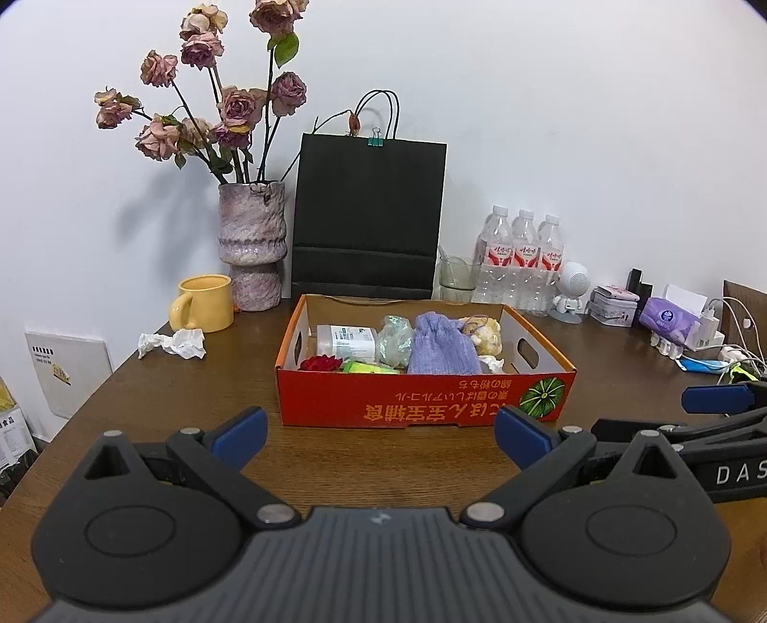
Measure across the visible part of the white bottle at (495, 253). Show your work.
True span ~ 8.2 cm
Endpoints: (474, 253), (513, 254)
Span in pixels = sqrt((513 - 474)**2 + (254 - 253)**2) = 39 px
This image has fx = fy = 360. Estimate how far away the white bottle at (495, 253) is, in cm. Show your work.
Depth = focal length * true span / span in pixels = 360 * 8.2 / 39 = 75.7 cm
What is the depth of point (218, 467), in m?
0.073
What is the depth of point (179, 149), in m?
0.468
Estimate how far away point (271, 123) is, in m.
0.617
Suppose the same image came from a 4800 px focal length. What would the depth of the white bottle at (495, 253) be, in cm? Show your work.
Depth = focal length * true span / span in pixels = 4800 * 8.2 / 39 = 1009.2 cm
